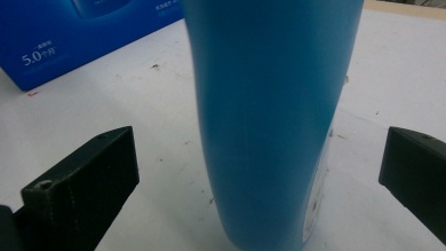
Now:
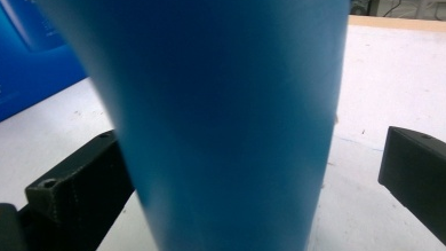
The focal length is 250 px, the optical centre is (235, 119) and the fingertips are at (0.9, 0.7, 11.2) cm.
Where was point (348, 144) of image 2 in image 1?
[361, 123]
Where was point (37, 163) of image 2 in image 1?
[86, 116]
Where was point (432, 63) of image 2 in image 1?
out of view
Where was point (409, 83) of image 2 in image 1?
[430, 72]
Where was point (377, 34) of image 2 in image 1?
[407, 23]
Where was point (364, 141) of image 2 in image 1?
[377, 121]
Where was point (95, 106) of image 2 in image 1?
[133, 71]
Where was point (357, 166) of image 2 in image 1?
[367, 142]
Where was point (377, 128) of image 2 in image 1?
[391, 112]
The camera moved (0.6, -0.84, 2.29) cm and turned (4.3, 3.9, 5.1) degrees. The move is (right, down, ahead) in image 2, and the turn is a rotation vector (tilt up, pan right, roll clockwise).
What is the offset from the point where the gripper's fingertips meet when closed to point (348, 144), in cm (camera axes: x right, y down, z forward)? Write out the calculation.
In image 1: (361, 123)
Lens distortion: small, but the point shifts too little to triangulate reliably
Depth ≈ 16.7 cm
Right of the camera = (x - centre x) * depth / focal length = (348 - 235) * 16.7 / 250 = 7.5 cm
Down from the camera = (y - centre y) * depth / focal length = (144 - 119) * 16.7 / 250 = 1.7 cm
Offset = (right, down, depth) - fingertips = (7.5, 1.7, 16.7) - (0.9, 0.7, 11.2) = (6.6, 1.0, 5.5) cm
Is that point where the fingertips would close? no
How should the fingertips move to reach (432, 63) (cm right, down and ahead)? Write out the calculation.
In image 1: out of view, so can't triangulate
Depth ≈ 22.6 cm
Right of the camera ≈ 18.1 cm
Down from the camera ≈ -5.2 cm
Offset = (right, down, depth) - fingertips = (18.1, -5.2, 22.6) - (0.9, 0.7, 11.2) = (17.2, -5.9, 11.4) cm
Is that point where the fingertips would close? no
